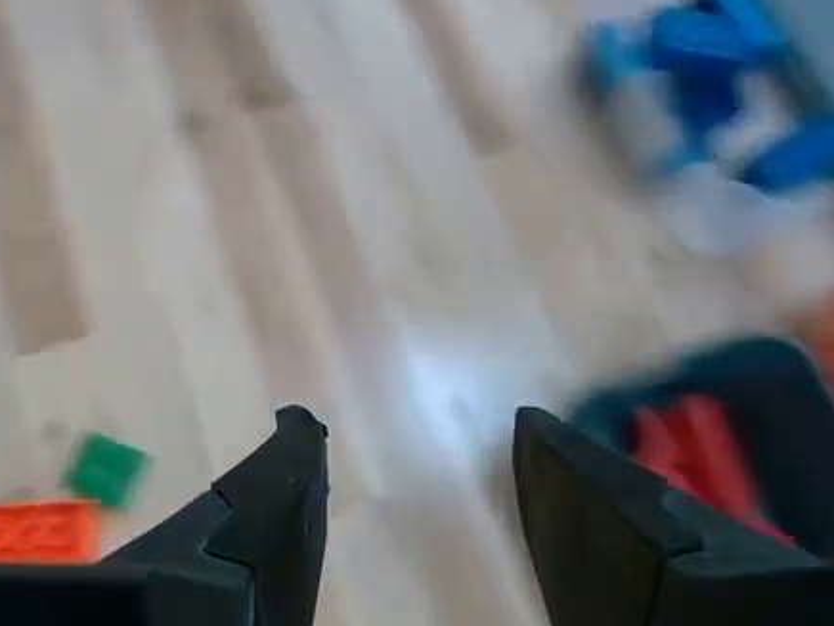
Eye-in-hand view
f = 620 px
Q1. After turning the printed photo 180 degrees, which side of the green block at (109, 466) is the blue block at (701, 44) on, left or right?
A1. Left

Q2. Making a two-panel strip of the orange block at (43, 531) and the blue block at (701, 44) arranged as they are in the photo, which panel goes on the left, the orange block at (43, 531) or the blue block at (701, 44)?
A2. The orange block

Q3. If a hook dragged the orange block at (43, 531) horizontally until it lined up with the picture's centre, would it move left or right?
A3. Right

